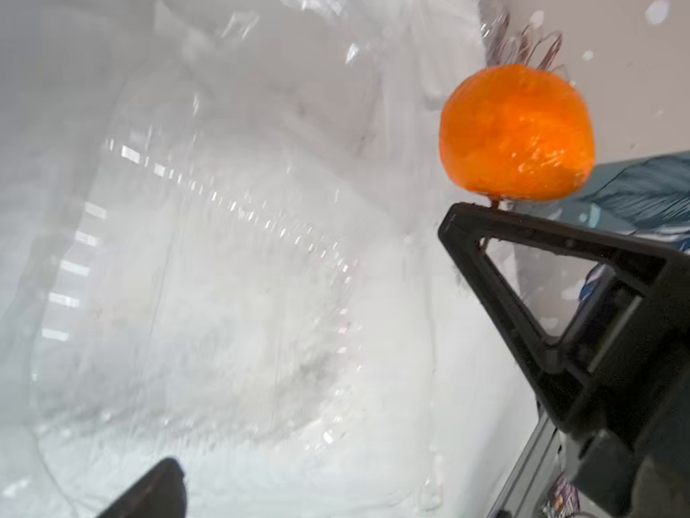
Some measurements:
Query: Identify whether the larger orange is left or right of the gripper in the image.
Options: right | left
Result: right
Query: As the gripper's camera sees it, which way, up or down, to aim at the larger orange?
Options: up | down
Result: up
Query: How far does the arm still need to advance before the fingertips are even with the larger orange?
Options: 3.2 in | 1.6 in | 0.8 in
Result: 3.2 in
